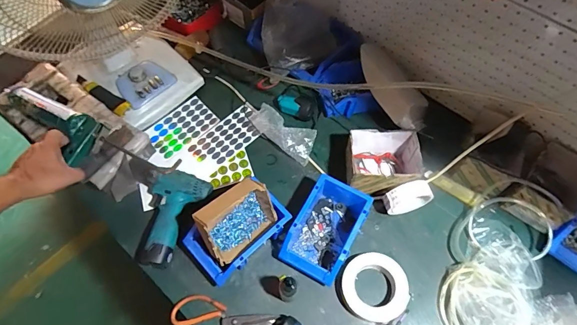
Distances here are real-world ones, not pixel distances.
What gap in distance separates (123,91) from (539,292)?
3.175 feet

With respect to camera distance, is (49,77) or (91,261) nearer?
(49,77)

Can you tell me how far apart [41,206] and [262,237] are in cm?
117.9

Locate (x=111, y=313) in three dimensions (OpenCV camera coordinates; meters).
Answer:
(-0.641, 0.547, 1.341)

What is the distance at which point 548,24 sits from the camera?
0.629m

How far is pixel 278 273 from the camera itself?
72.6 cm

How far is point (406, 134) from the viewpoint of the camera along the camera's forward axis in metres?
0.795

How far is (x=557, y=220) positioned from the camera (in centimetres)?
71.2

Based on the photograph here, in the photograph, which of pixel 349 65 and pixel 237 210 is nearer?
pixel 237 210

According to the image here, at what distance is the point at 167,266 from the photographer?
2.385 feet

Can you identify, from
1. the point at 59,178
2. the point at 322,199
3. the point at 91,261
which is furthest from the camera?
the point at 91,261

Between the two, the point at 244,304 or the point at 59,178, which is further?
the point at 244,304

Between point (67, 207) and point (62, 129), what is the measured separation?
35.23 inches

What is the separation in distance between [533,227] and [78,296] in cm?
142.5

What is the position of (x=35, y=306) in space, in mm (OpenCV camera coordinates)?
(-893, 508, 1309)

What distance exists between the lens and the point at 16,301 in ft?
4.307

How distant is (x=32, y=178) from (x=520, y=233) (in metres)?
0.924

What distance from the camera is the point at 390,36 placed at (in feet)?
2.919

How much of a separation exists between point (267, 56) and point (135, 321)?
3.503ft

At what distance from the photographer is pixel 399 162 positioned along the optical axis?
0.865 m

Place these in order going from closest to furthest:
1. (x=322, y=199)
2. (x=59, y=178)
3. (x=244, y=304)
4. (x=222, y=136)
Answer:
(x=59, y=178)
(x=244, y=304)
(x=322, y=199)
(x=222, y=136)

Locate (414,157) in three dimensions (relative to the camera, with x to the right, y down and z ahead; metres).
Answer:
(0.266, -0.010, 0.781)

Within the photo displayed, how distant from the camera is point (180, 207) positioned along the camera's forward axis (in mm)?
750
